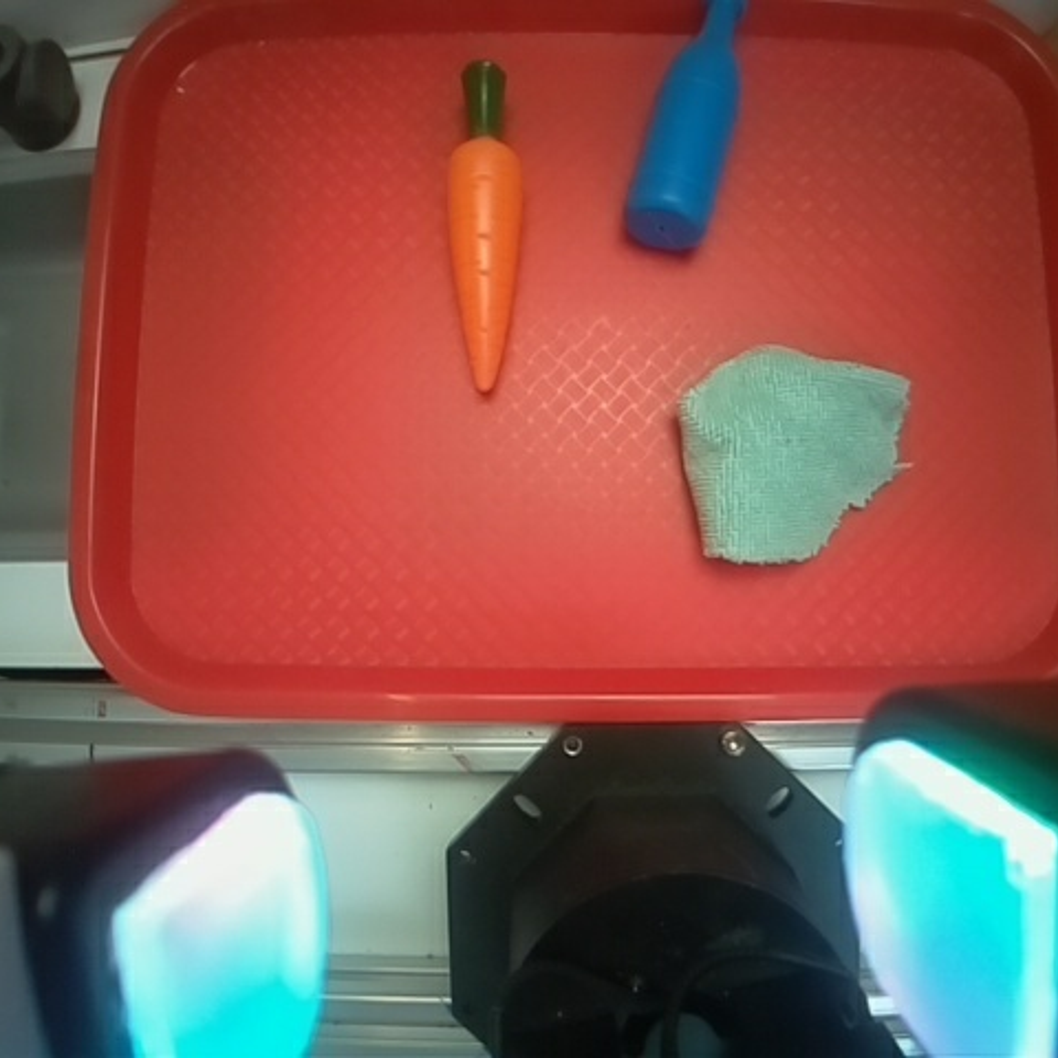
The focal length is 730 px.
Euclidean the blue toy bottle @ (684,139)–the crumpled light blue cloth @ (785,450): 12.7 cm
gripper opening for the carrot: 2.9 cm
the carrot real-world length: 13.8 cm
the red tray depth from viewpoint: 29.4 cm
